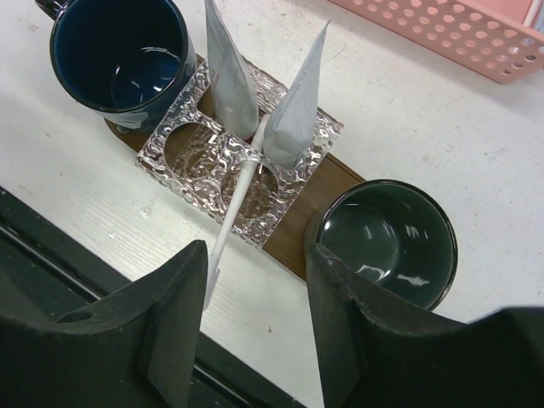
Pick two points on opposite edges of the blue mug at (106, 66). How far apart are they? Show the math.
Actual span ~ 9.0 cm
Edge pixels: (53, 66), (195, 66)
Apparent span = 195 - 53 = 142 px
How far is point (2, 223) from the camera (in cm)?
34.2
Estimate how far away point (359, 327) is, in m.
0.072
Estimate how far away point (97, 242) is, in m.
0.340
